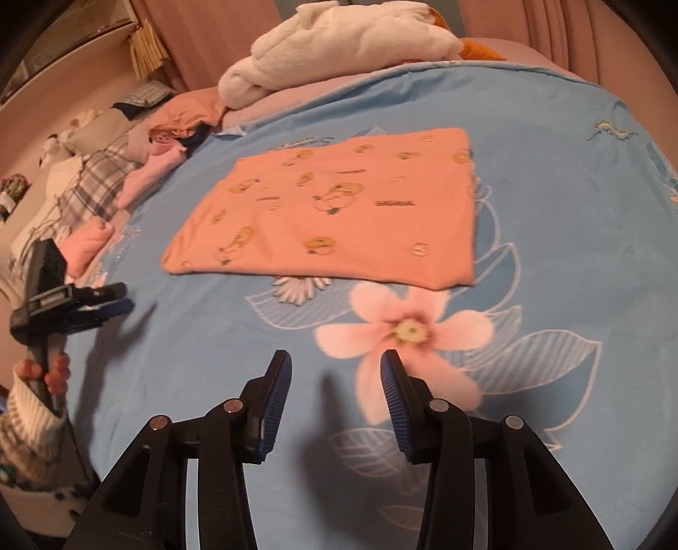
The distance from the spot at pixel (322, 402) to the garment at (339, 211) is 6.5 inches.
Looking at the spot at pixel (261, 452) and the garment at (339, 211), what sits nearer the lens is the spot at pixel (261, 452).
Comparing the spot at pixel (413, 149) with the spot at pixel (529, 396), the nearer to the camera is the spot at pixel (529, 396).
The depth of the spot at pixel (322, 402) is 5.7 inches.
Judging by eye, the spot at pixel (223, 431) is 2.5 inches from the camera.
Comparing the spot at pixel (226, 431) with the spot at pixel (284, 236), the nearer to the camera is the spot at pixel (226, 431).
